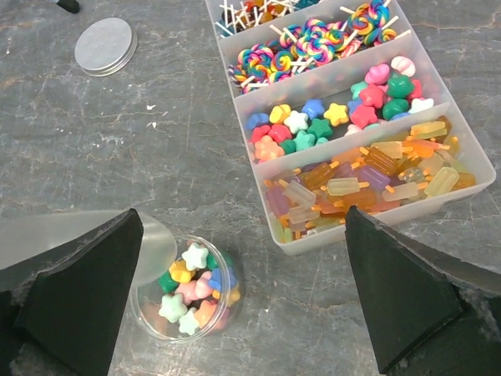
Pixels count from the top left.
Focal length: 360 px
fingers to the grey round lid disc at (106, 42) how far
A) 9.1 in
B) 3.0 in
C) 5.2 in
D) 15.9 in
D)
